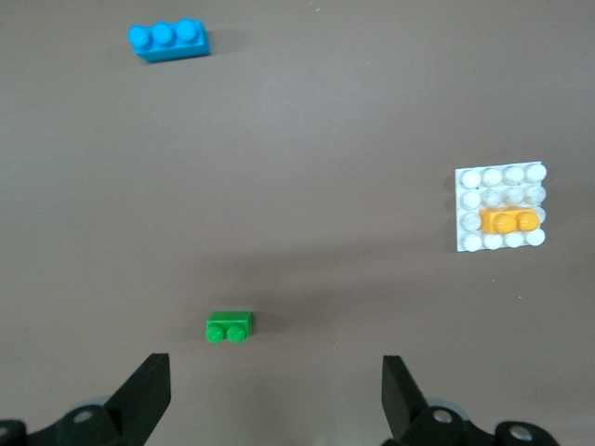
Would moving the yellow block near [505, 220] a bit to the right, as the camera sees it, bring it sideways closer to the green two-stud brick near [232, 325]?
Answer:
no
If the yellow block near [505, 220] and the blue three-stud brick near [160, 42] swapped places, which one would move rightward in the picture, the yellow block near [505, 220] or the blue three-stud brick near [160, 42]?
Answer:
the blue three-stud brick
